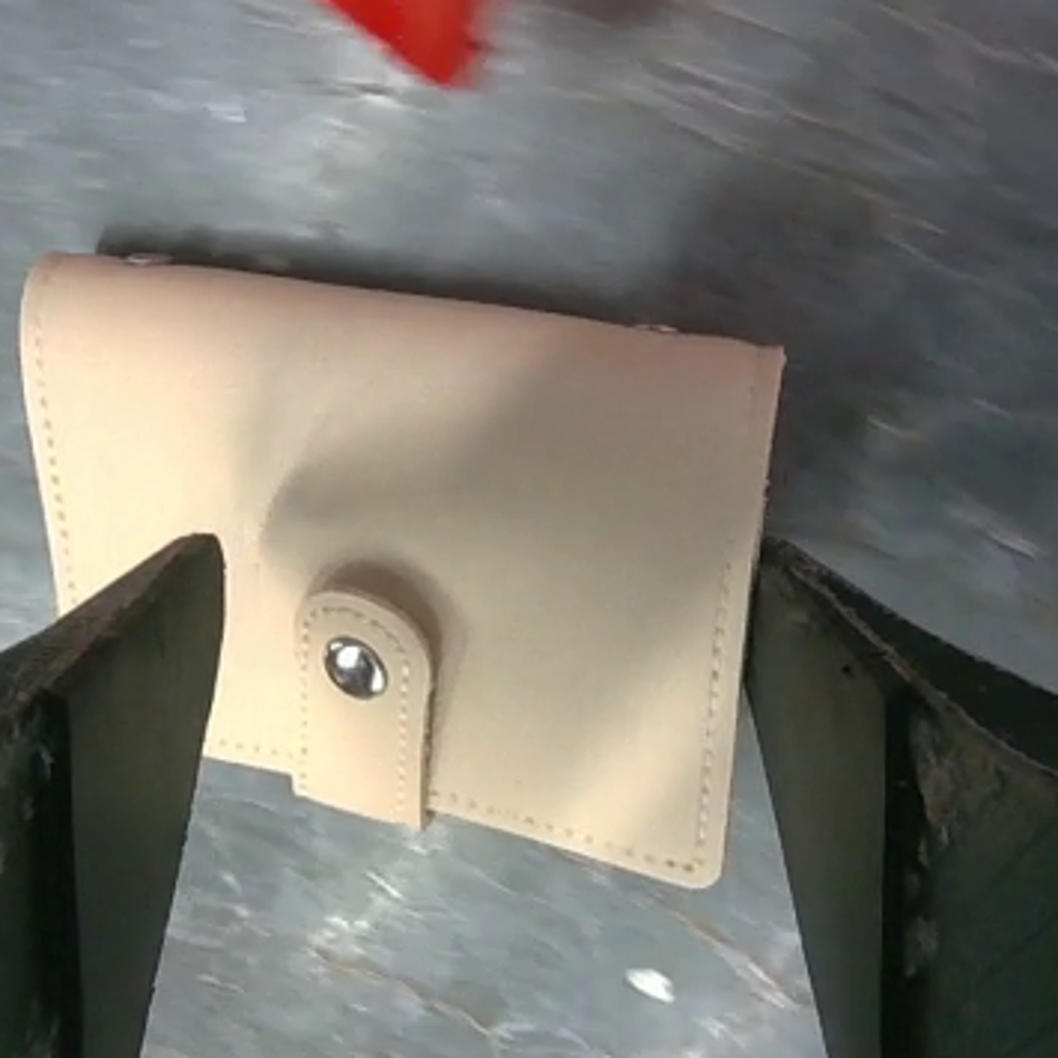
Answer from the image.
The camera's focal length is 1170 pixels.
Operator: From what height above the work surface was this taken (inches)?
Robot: about 5.8 inches
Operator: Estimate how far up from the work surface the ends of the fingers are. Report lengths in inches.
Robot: about 0.9 inches
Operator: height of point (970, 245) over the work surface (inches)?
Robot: about 0.0 inches
